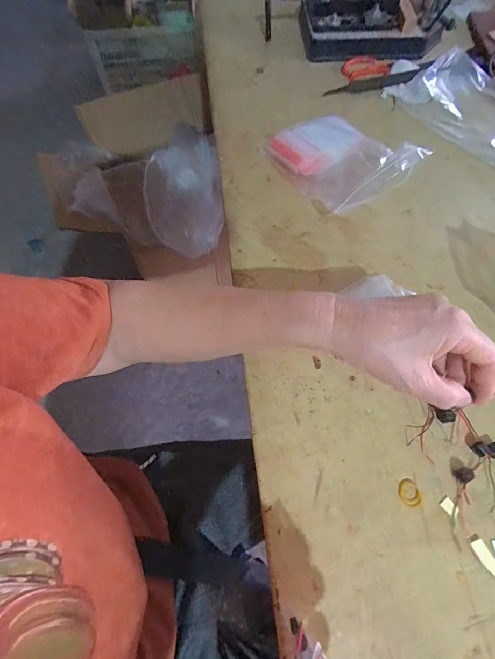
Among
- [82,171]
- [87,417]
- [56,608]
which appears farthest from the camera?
[87,417]

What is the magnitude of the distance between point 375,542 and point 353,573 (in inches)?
1.15

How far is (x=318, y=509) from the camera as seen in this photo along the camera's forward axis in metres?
0.29

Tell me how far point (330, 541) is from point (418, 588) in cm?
7.1

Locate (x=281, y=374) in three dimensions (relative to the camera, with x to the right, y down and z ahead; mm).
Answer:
(34, 45, 343)

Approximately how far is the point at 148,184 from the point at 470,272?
66.7 centimetres

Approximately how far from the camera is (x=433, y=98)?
549 mm

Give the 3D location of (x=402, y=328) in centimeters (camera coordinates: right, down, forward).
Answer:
(10.6, -0.1, 23.3)

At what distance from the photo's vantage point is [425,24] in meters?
0.60

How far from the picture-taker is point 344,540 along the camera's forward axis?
0.28m

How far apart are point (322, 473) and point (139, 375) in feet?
3.15

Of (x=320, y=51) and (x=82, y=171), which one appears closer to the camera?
(x=320, y=51)

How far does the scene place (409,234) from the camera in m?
0.43

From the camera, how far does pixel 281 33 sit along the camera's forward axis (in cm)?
69.4

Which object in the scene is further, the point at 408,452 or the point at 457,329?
the point at 408,452

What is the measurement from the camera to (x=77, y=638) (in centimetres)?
23.4

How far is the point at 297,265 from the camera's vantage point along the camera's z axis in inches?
15.95

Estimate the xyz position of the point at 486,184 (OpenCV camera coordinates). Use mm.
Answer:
(323, -196, 462)

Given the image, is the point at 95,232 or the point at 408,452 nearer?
the point at 408,452

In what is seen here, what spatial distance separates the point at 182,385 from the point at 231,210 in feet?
2.60

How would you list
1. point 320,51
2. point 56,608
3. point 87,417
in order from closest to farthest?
point 56,608 → point 320,51 → point 87,417

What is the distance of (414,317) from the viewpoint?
0.23m

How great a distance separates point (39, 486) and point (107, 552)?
9.0cm
